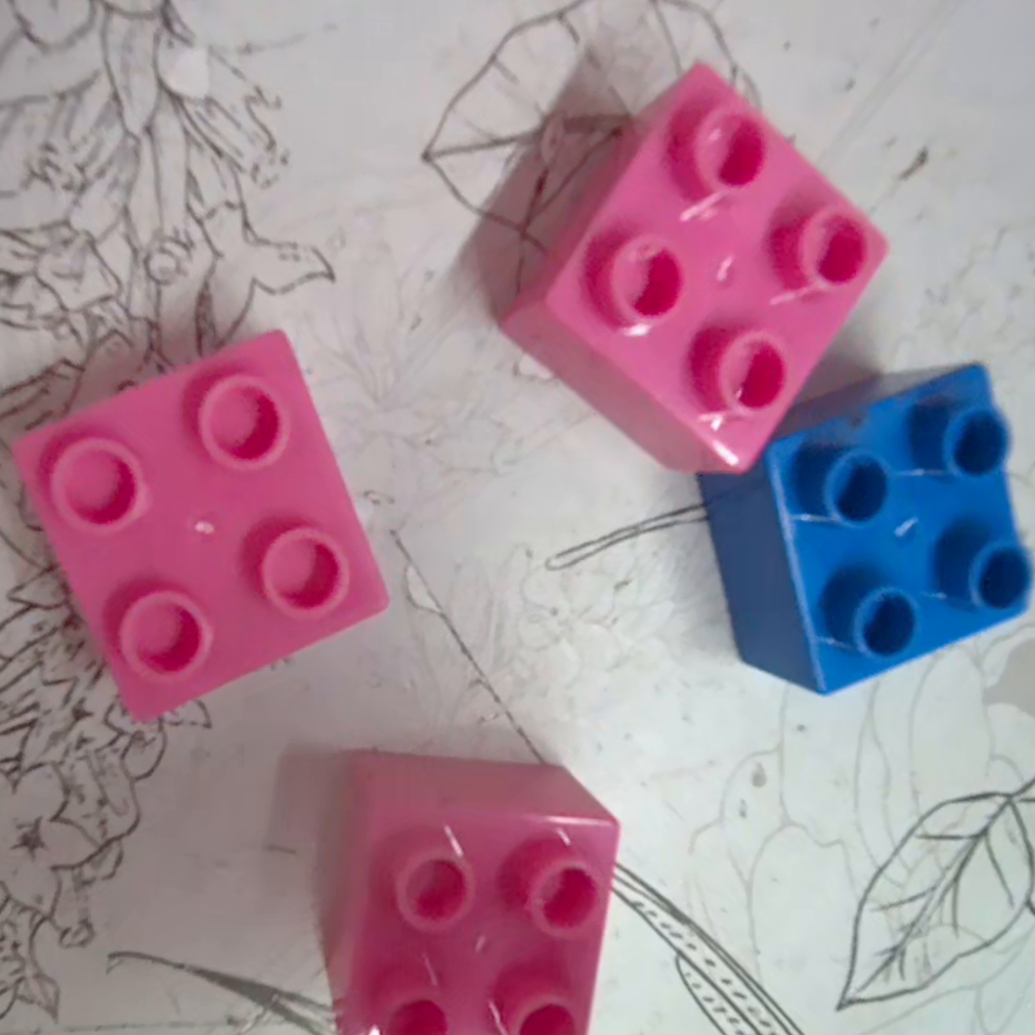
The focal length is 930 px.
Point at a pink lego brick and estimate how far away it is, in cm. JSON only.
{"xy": [183, 487], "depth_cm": 10.1}
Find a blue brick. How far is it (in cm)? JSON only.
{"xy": [863, 533], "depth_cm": 11.7}
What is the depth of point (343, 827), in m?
0.13
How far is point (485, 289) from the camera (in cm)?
12.4
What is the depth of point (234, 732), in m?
0.12
